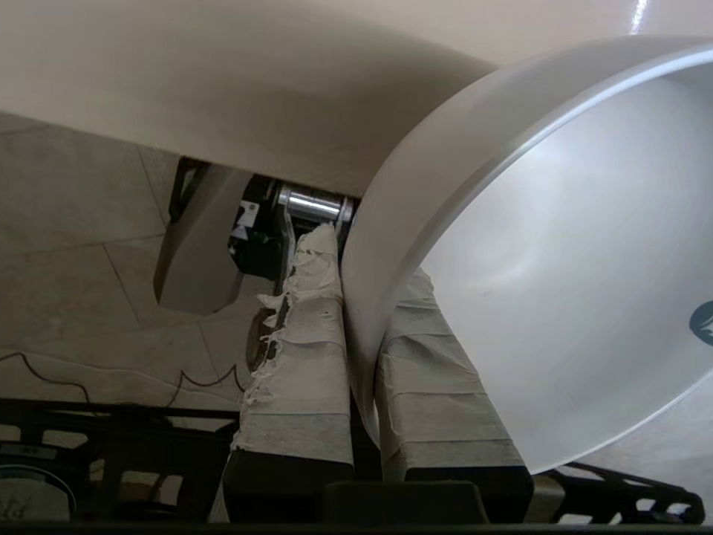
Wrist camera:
Q1. Compute the depth of the spot at (8, 364) in camera coordinates. Answer in a sentence.
A1. It's roughly 1.45 m from the lens.

Q2. How far does the spot at (62, 274) lie from the point of view of this shot? Tell me briefly.
A2. Approximately 1.28 m.

Q3. What depth does the camera see the spot at (137, 265) at? Tell me briefly.
A3. About 1.30 m.

